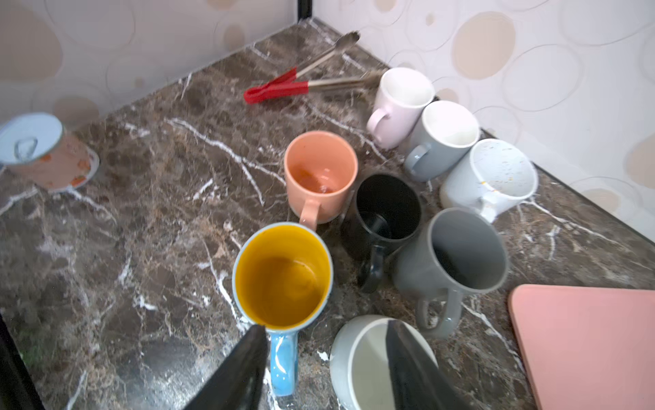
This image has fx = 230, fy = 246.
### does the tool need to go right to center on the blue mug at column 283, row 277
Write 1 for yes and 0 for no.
0

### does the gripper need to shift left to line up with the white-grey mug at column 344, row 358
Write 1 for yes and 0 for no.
0

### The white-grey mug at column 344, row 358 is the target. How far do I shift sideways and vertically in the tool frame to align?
right by 1.7 cm; down by 12.1 cm

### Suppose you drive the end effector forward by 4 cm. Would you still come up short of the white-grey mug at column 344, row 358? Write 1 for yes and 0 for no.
1

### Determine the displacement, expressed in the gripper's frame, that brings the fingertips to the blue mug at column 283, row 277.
left by 5.3 cm; down by 12.3 cm; forward by 15.9 cm

